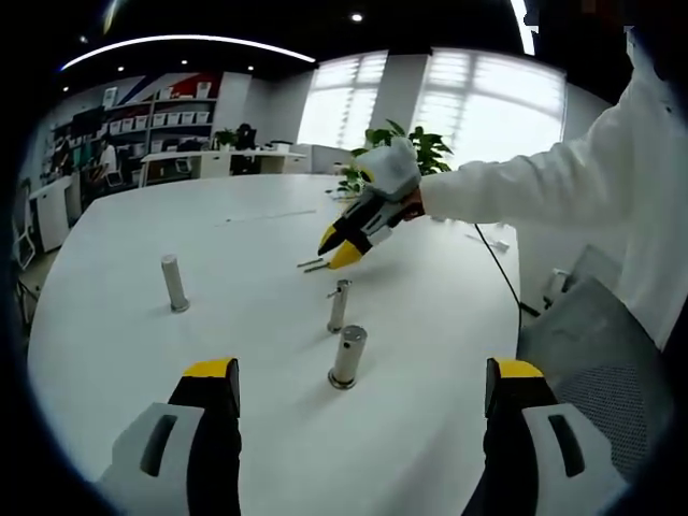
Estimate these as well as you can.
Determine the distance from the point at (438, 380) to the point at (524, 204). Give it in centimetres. 25.6 centimetres.
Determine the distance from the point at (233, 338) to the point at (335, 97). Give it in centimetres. 429.4 centimetres.
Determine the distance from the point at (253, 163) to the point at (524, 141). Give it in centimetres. 423.3 centimetres.
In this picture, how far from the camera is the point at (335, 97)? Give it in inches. 128.3 inches.
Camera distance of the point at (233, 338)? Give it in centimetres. 19.9 centimetres.
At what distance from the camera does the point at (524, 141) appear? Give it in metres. 1.653 metres.
